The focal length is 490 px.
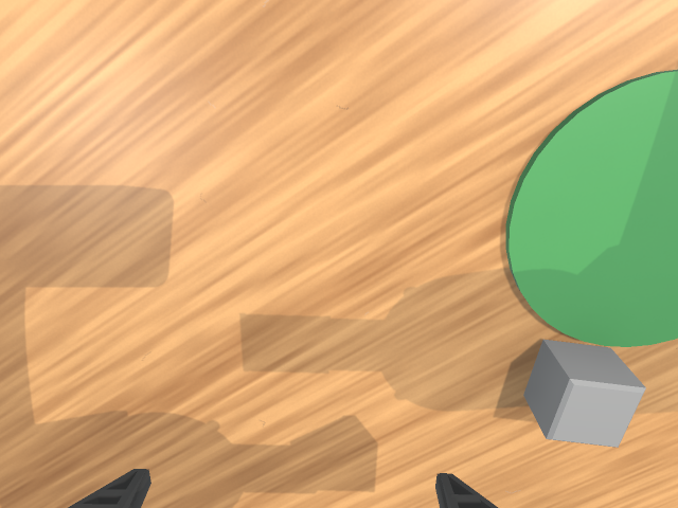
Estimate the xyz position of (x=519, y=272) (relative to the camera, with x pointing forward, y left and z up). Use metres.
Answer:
(0.172, -0.063, -0.007)

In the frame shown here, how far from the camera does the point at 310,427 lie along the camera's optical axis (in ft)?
0.67

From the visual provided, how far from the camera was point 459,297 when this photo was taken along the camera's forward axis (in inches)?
7.11

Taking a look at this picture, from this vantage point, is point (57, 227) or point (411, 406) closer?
point (57, 227)

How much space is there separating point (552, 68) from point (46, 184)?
168 mm

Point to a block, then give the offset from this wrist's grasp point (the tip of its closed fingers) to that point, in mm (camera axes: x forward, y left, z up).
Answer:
(582, 394), offset (23, -95, 18)

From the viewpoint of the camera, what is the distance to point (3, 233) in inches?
6.79

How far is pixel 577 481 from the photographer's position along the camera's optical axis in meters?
0.22

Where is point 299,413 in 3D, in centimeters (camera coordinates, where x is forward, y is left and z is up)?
(20.3, 1.6, -6.6)

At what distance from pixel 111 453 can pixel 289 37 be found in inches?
7.30

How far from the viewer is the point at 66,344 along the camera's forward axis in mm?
191

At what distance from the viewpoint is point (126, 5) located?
0.14m

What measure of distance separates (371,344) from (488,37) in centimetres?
11.3

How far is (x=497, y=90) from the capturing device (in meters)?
0.15

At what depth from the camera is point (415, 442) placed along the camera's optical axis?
8.19 inches

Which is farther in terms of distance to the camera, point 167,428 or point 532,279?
point 167,428

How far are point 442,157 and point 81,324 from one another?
5.80 inches

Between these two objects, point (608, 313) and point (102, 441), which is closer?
point (608, 313)

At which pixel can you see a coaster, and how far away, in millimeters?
(604, 218), 164 millimeters
